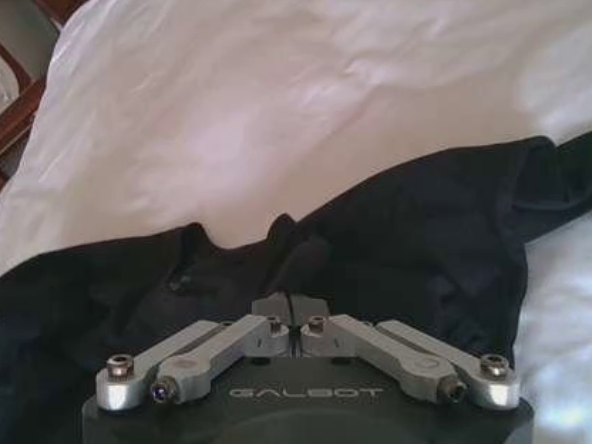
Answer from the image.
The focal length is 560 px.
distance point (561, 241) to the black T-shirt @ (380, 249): 10 centimetres
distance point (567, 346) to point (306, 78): 37 centimetres
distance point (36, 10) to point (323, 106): 304 centimetres
